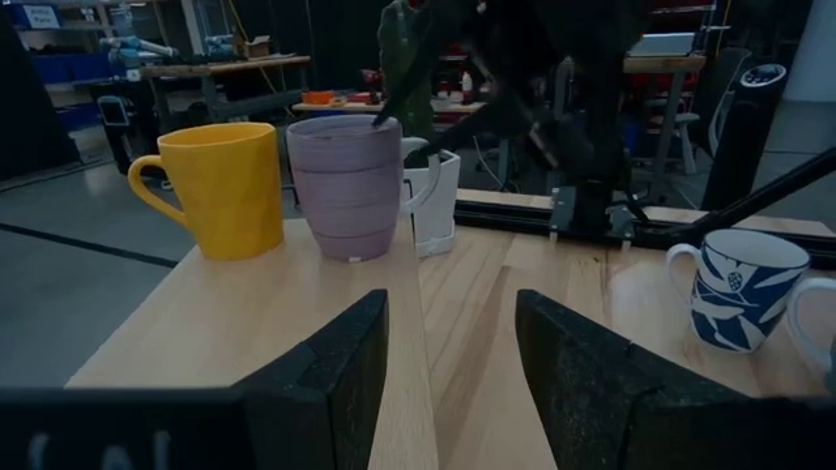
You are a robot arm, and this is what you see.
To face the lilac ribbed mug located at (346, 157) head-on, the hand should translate 0.061 m to the left and 0.009 m up.
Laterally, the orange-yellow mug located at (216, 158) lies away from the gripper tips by 0.158 m to the left.
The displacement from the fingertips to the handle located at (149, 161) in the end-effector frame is 0.219 m to the left, 0.002 m up and 0.226 m forward.
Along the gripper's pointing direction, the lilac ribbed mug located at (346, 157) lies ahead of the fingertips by 0.193 m.
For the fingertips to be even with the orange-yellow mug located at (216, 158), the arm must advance 0.206 m.
